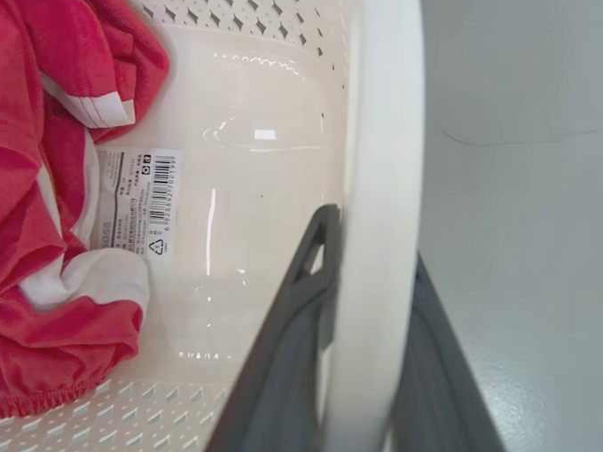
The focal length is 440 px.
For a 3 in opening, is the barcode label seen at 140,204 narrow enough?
Yes
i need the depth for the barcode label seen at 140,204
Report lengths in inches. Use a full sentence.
Looking through the camera, the barcode label seen at 140,204 is about 8.7 in away.
